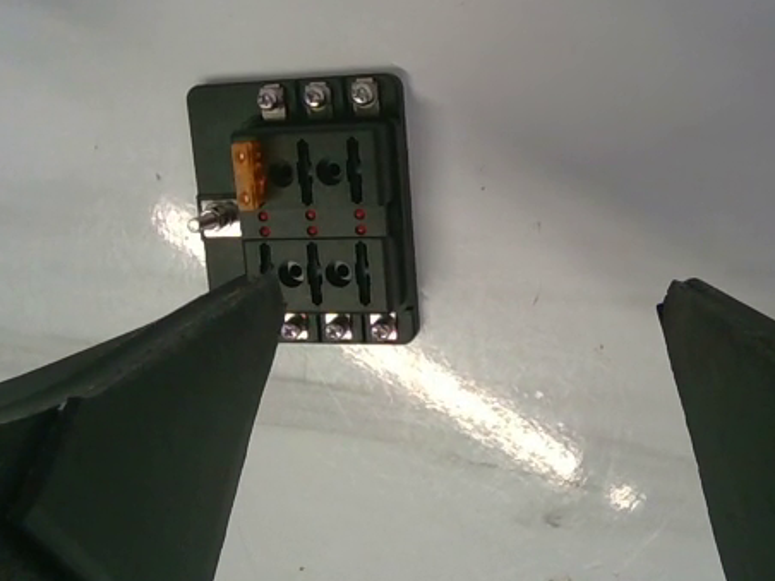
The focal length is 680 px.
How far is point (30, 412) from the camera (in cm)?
7.1
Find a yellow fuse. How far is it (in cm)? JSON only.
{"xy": [249, 172], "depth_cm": 19.0}
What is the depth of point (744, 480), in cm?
10.7
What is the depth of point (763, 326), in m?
0.110
